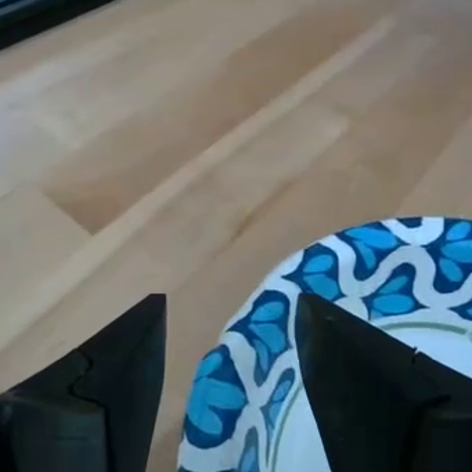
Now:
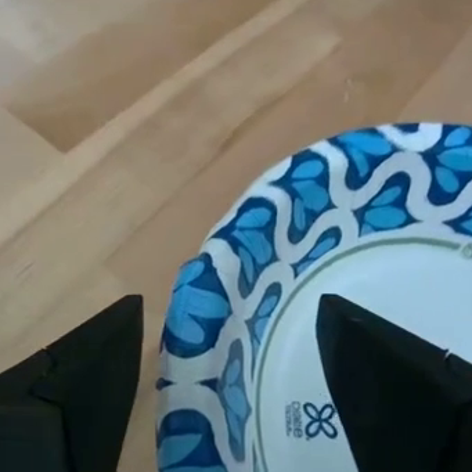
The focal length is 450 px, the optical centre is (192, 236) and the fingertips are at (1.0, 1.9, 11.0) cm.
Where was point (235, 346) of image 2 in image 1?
[251, 434]
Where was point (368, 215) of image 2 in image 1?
[377, 302]
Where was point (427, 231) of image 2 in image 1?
[434, 317]
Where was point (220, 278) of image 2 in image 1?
[237, 370]
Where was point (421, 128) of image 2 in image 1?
[424, 222]
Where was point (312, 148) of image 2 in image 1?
[322, 243]
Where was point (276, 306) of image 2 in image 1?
[289, 391]
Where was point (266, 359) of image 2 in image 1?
[279, 445]
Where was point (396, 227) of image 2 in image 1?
[404, 312]
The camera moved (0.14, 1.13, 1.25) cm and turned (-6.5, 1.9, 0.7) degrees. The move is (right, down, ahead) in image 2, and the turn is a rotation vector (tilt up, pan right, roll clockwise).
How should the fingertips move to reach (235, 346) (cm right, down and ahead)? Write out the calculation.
In image 1: (251, 434)
Lens distortion: small
Corrected for the turn = (251, 434) rotated by (6.5, -1.9, -0.7) degrees = (236, 375)
Disparity in y = 375 − 346 = 29 px
Pixels from centre = 375 − 236 = 139 px
Depth = (focal length × move down − pixels from centre × move ahead) / disparity = (450 × 1.13 − 139 × 1.25) / 29 = (508.5 − 173.75) / 29 = 334.75 / 29 = 11.5 cm
Right of the camera = (x − centre x) × depth / focal length = (235 − 192) × 11.5 / 450 = 1.1 cm
Down from the camera = (y − centre y) × depth / focal length = (346 − 236) × 11.5 / 450 = 2.8 cm
From the fingertips = (right, down, depth) − fingertips = (1.1, 2.8, 11.5) − (1.0, 1.9, 11.0) = (0.1, 0.9, 0.5) cm
If I closed now, would that point be between the fingertips? maybe
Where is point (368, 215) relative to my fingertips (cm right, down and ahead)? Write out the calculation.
In image 1: (377, 302)
Lens distortion: small
Corrected for the turn = (377, 302) rotated by (6.5, -1.9, -0.7) degrees = (359, 248)
Disparity in y = 248 − 215 = 33 px
Pixels from centre = 248 − 236 = 12 px
Depth = (focal length × move down − pixels from centre × move ahead) / disparity = (450 × 1.13 − 12 × 1.25) / 33 = (508.5 − 15) / 33 = 493.5 / 33 = 15.0 cm
Right of the camera = (x − centre x) × depth / focal length = (368 − 192) × 15.0 / 450 = 5.9 cm
Down from the camera = (y − centre y) × depth / focal length = (215 − 236) × 15.0 / 450 = -0.7 cm
From the fingertips = (right, down, depth) − fingertips = (5.9, -0.7, 15.0) − (1.0, 1.9, 11.0) = (4.9, -2.6, 4.0) cm
If I closed now, would that point be between the fingertips? no
